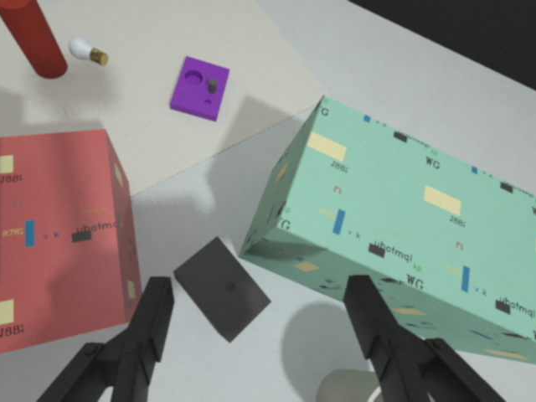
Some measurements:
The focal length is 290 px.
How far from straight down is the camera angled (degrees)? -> 25°
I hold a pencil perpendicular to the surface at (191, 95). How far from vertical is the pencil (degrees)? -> 0°
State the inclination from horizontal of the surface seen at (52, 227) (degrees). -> 0°
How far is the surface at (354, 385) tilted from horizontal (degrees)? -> 82°
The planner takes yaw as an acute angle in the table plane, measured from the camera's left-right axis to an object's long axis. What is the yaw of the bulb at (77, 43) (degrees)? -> 22°
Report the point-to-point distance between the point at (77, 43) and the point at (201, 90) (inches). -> 5 inches
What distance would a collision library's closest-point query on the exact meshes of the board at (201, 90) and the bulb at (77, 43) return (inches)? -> 3 inches
